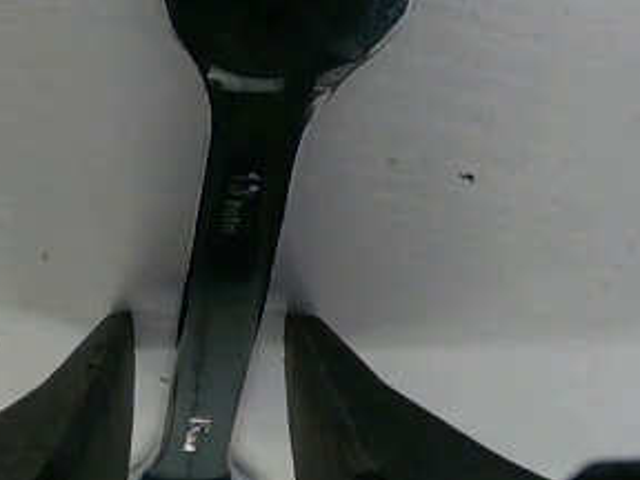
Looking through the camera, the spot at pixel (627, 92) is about 0.12 metres away.
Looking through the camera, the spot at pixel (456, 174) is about 0.12 metres away.
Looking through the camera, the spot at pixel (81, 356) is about 0.12 metres away.
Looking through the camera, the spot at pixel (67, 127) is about 0.11 metres away.
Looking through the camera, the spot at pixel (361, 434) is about 0.09 metres away.
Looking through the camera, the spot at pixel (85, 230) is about 0.13 metres away.
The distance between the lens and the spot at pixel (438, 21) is 0.11 metres.
